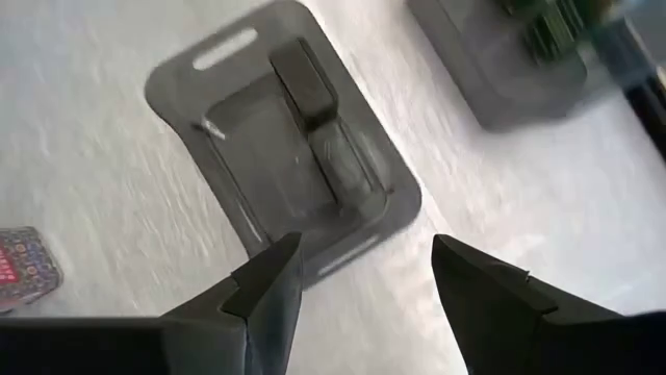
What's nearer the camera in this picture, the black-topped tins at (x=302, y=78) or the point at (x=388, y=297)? Going with the black-topped tins at (x=302, y=78).
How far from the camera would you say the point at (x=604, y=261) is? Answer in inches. 12.5 inches or so.
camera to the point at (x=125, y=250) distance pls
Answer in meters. I'd say 0.320 meters.
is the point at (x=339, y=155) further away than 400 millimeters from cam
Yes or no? No
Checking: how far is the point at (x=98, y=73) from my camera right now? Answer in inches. Its depth is about 13.0 inches.
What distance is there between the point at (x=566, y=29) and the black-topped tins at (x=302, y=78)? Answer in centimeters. Approximately 23.2 centimeters.
